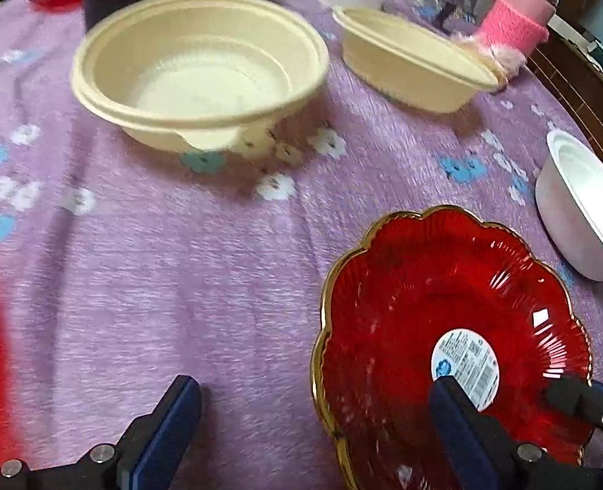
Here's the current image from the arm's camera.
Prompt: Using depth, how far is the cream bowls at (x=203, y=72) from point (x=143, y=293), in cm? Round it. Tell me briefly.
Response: About 16 centimeters apart.

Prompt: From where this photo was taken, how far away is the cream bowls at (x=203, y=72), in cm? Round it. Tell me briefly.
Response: Looks like 22 centimeters.

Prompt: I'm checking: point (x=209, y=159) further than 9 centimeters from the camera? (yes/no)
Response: yes

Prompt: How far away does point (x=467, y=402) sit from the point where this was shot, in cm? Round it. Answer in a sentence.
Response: That's 9 centimeters.

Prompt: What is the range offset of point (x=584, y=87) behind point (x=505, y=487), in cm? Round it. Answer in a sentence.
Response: It's 70 centimeters farther away.

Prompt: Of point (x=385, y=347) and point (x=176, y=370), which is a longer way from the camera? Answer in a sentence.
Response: Point (x=385, y=347) is the farther one.

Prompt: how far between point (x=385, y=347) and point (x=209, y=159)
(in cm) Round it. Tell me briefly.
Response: Close to 13 centimeters.

